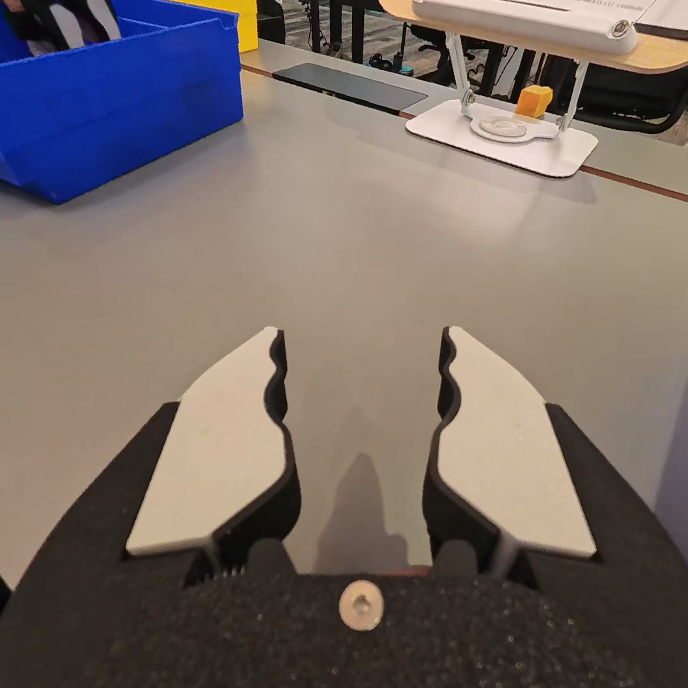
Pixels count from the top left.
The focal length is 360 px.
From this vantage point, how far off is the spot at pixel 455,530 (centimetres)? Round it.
Approximately 7 centimetres.

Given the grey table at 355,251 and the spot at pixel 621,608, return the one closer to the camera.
The spot at pixel 621,608 is in front.

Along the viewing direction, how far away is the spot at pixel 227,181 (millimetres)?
Approximately 388 millimetres.

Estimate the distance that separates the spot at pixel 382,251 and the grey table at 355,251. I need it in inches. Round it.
About 1 inch.

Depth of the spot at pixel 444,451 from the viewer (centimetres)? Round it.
Approximately 8 centimetres.

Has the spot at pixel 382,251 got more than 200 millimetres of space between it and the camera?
Yes.

